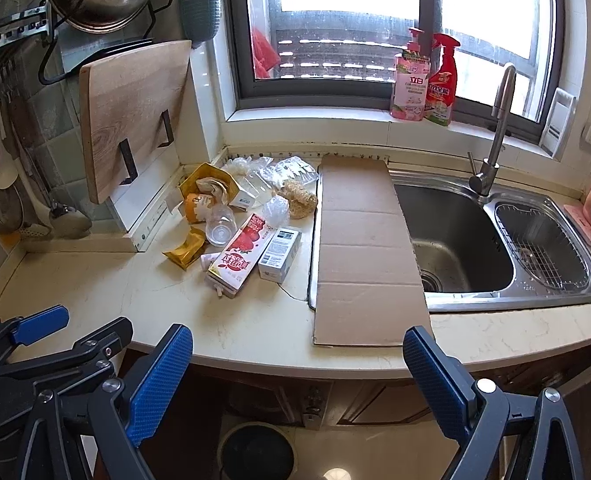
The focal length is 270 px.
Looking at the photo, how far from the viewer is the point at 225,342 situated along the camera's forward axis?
14.17 inches

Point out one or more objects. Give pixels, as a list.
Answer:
- bin (259, 456)

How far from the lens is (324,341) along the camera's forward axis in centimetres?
35.4

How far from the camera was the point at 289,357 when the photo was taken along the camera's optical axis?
34.7 cm

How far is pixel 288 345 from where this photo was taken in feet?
1.184

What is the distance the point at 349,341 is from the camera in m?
0.354

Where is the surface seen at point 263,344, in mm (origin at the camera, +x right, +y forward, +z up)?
(-44, 362, -146)

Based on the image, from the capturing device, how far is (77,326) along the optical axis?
369 millimetres

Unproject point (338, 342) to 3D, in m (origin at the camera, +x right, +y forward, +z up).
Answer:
(0.059, 0.354, -0.141)

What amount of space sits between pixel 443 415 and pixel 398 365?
295 mm

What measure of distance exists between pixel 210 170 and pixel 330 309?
1.302ft

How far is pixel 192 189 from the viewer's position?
56.4cm

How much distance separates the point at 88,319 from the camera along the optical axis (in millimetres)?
381
